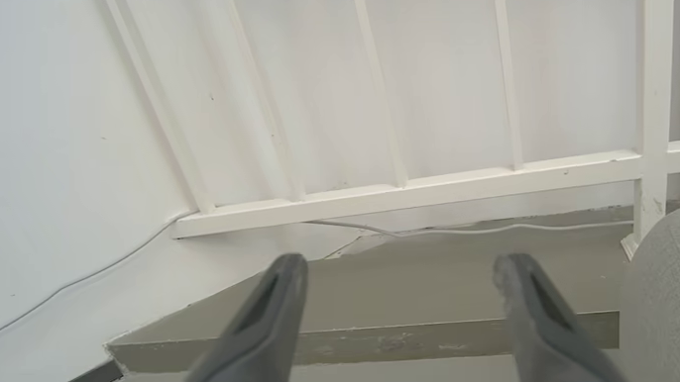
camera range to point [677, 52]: 33.6 in.
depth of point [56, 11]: 32.5 in.
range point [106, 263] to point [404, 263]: 22.2 in.
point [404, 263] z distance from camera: 37.5 in.
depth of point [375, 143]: 41.5 in.
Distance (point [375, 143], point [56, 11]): 23.7 in.
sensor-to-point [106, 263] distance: 36.9 in.
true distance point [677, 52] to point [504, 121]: 13.1 in.
